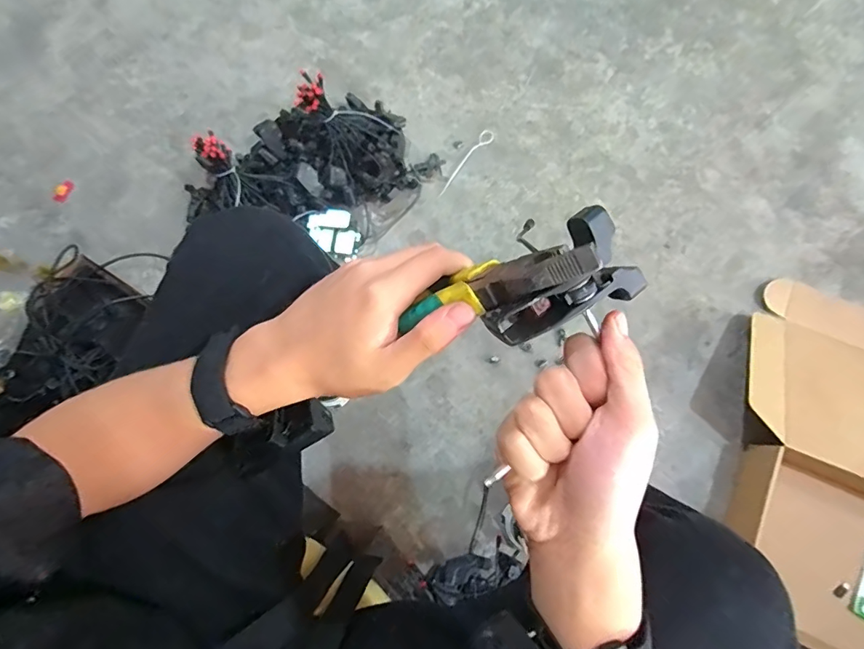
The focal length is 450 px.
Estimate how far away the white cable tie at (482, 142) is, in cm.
95.5
